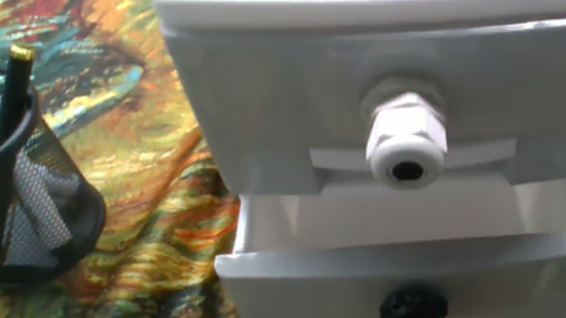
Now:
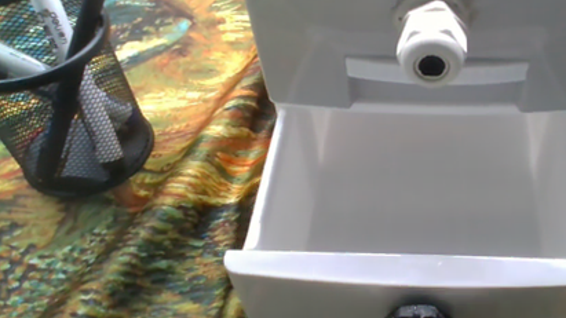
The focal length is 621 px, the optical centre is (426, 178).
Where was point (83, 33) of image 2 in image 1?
[10, 119]
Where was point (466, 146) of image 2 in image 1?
[449, 201]
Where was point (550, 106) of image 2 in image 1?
[541, 180]
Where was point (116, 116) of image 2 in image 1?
[62, 192]
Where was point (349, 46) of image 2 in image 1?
[311, 137]
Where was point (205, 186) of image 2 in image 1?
[164, 270]
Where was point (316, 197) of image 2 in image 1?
hidden
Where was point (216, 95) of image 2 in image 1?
[173, 156]
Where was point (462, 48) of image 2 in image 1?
[440, 148]
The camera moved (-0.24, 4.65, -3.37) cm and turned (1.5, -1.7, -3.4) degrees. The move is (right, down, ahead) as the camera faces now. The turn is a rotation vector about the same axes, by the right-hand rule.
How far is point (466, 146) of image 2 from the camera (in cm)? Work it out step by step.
Match in image 1: (449, 201)
Lens distortion: small
Without the rotation = (449, 201) rotated by (-1.5, 1.7, 3.4) degrees = (466, 219)
Shift in y = 219 - 146 = 73 px
Pixels from centre = 219 - 178 = 41 px
Depth = (focal length * move down - pixels from centre * move ahead) / shift = (621 * 4.65 - 41 * (-3.37)) / 73 = (2887.65 - (-138.17)) / 73 = 3025.82 / 73 = 41.4 cm
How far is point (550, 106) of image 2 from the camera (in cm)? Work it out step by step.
Match in image 1: (541, 180)
Lens distortion: small
Without the rotation = (541, 180) rotated by (-1.5, 1.7, 3.4) degrees = (559, 204)
Shift in y = 204 - 106 = 98 px
Pixels from centre = 204 - 178 = 26 px
Depth = (focal length * move down - pixels from centre * move ahead) / shift = (621 * 4.65 - 26 * (-3.37)) / 98 = (2887.65 - (-87.62)) / 98 = 2975.27 / 98 = 30.4 cm
